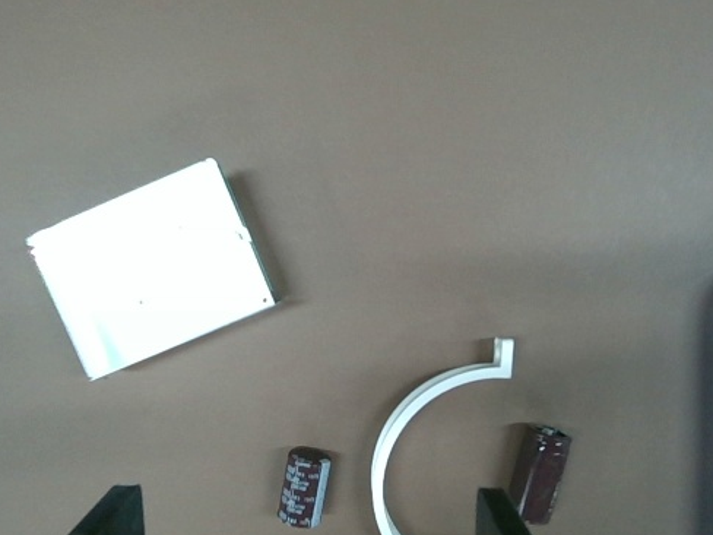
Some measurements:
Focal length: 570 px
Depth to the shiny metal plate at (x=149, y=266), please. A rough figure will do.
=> 14 inches or so.
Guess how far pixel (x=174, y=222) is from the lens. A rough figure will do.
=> About 14 inches from the camera.
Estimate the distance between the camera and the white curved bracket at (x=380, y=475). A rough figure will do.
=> Estimated at 15 inches.
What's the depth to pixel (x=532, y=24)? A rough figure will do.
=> Around 15 inches.
